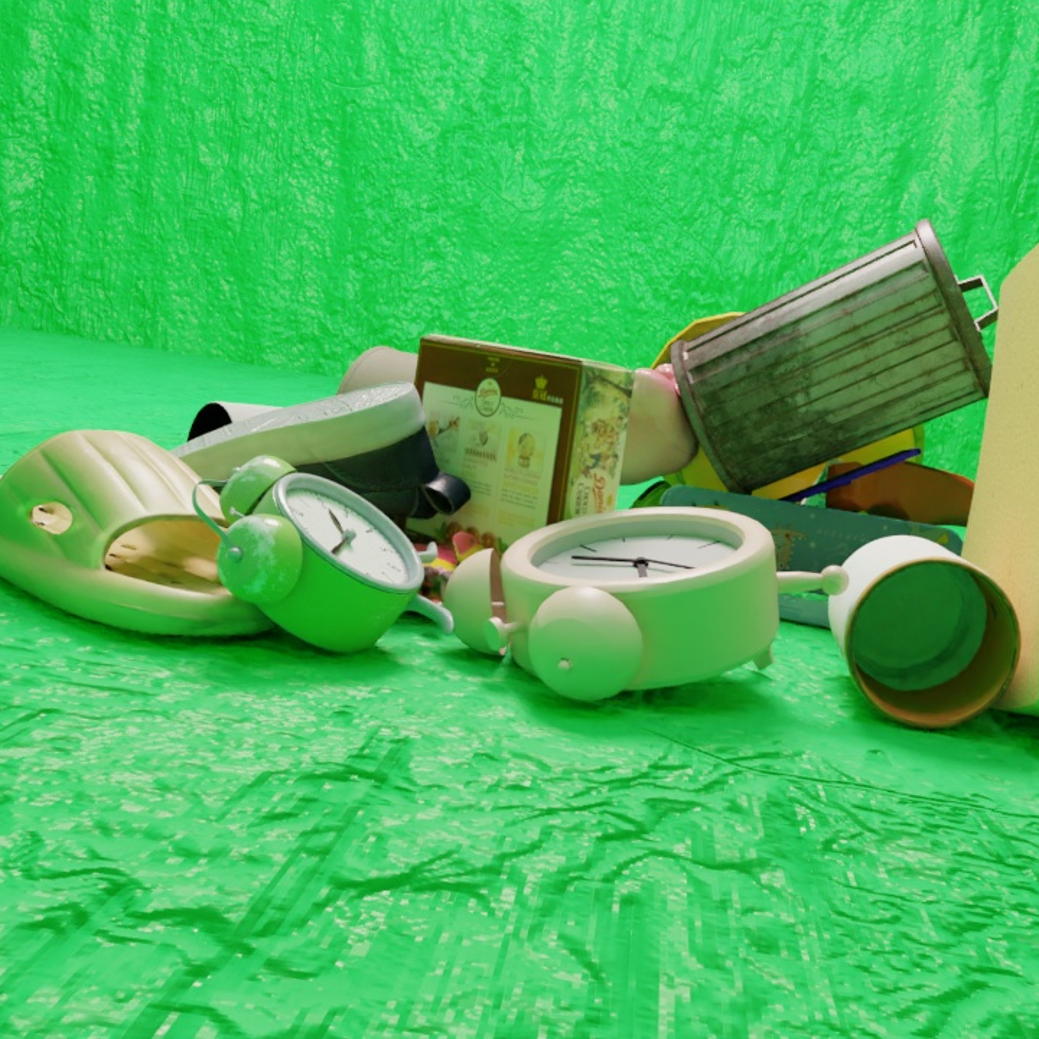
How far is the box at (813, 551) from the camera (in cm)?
87.3
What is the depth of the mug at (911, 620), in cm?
66.8
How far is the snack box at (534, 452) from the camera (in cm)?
75.1
